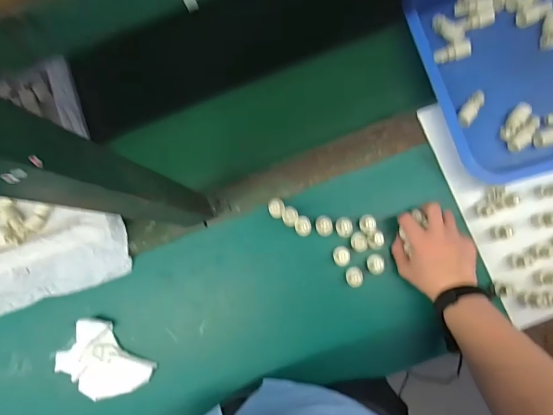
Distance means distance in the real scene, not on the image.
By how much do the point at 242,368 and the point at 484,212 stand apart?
0.424 m

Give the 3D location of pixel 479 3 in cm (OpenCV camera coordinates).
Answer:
(31.6, -31.7, 59.7)

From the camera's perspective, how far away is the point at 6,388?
24.49 inches

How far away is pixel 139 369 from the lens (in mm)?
591

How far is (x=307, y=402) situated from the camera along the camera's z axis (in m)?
0.449

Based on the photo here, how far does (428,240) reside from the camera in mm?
510

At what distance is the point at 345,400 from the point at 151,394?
0.998 ft

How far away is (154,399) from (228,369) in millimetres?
124

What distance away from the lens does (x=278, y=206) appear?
22.74 inches

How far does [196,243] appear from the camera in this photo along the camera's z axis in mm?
607

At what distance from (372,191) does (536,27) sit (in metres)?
0.356

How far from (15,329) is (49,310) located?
0.226 feet

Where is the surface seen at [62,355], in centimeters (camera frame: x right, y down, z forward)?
(-33.5, 23.2, 60.2)

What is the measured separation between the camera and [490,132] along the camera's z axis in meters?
0.570

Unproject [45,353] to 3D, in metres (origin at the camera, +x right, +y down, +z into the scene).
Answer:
(-0.372, 0.235, 0.616)

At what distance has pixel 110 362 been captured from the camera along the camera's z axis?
587mm

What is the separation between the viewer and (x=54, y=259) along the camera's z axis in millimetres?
612

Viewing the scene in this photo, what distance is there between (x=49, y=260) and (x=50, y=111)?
0.817 ft
